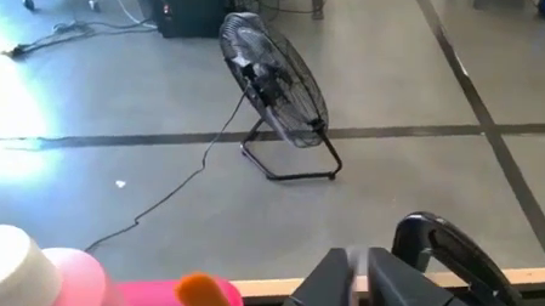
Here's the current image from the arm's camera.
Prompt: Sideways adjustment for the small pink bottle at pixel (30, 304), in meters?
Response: 0.10 left

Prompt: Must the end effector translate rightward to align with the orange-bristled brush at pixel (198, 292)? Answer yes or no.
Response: No.

